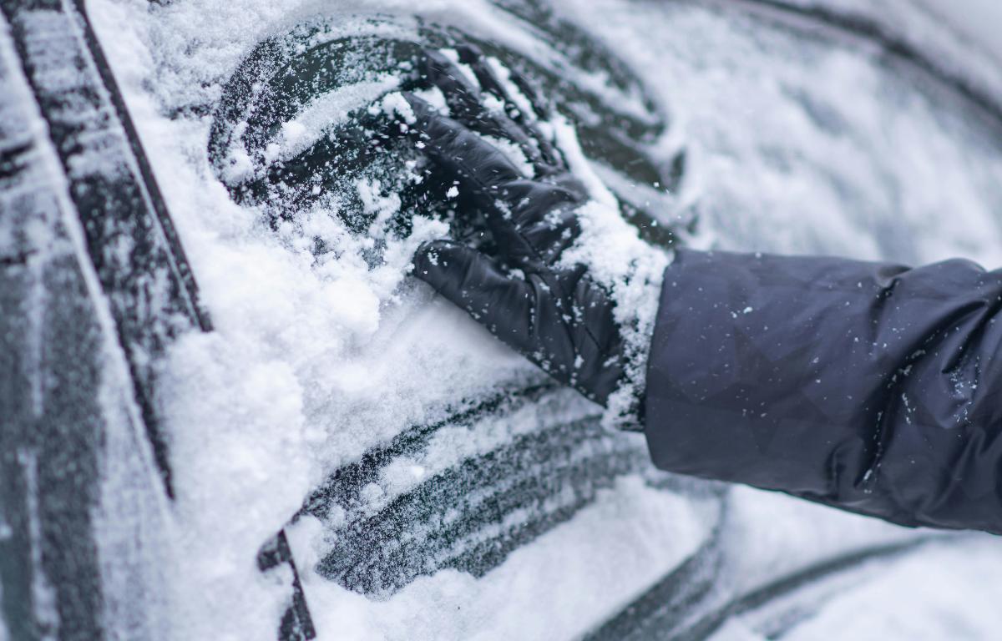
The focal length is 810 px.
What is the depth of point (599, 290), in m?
0.406
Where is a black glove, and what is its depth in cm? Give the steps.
Pixel: (520, 234)
Opposite edges: (432, 54), (592, 400)
Size in the image = sqrt((592 - 432)**2 + (400 - 54)**2) = 381 px
Real size ~ 19.0 cm
Distance from the camera = focal length * real size / size in the image = 810 * 19.0 / 381 = 40.4 cm
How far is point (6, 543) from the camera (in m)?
0.297
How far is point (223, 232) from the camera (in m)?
0.357
